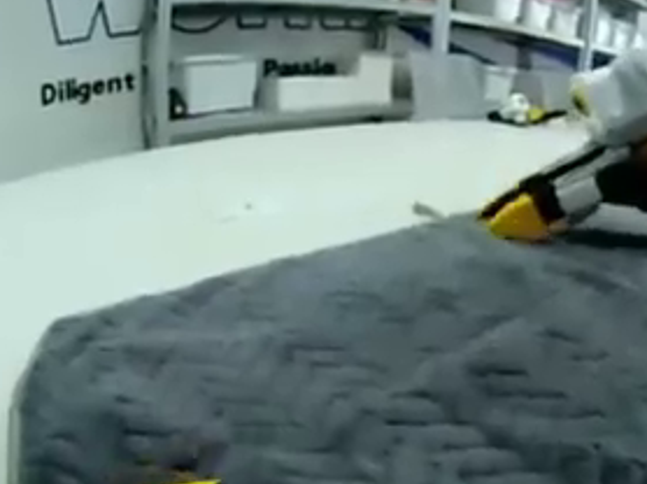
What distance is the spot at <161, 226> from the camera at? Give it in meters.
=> 0.470 meters.
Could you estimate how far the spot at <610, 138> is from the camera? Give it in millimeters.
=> 338 millimeters.
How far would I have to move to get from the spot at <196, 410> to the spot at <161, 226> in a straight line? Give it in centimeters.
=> 30.1 centimeters.
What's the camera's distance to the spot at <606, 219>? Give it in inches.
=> 16.9 inches.
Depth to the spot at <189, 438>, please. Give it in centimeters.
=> 18.4 centimeters.
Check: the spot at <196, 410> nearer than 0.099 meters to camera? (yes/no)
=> No.
